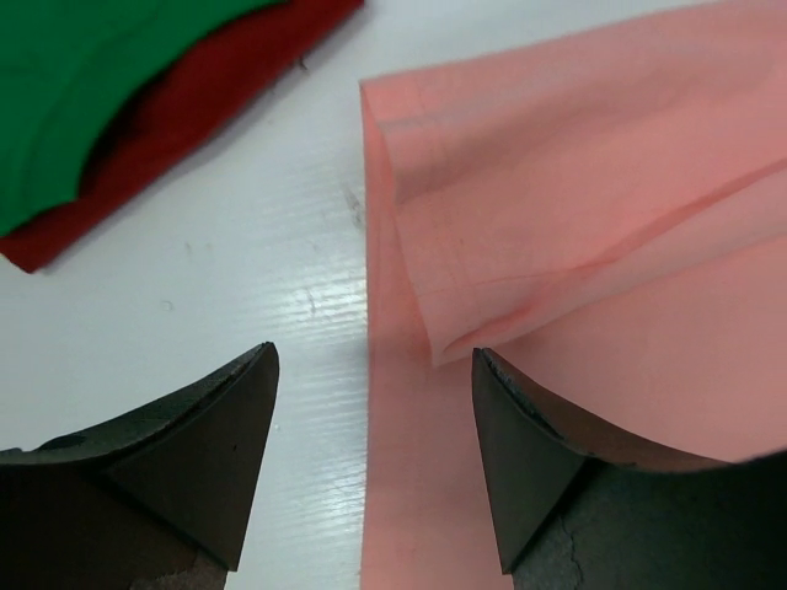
Input: With pixel columns counted from the left edge, is the centre column minus the pink fabric at pixel 578,193's column positive or negative?
Output: Negative
Input: If a pan meant to centre the green cloth at pixel 75,55 went the wrong way, which edge of the view would the green cloth at pixel 75,55 drift toward, left or right?
Output: Left
Input: Dragging the pink fabric at pixel 578,193 to the right in the image: away from the centre or toward the centre?
Output: Away from the centre
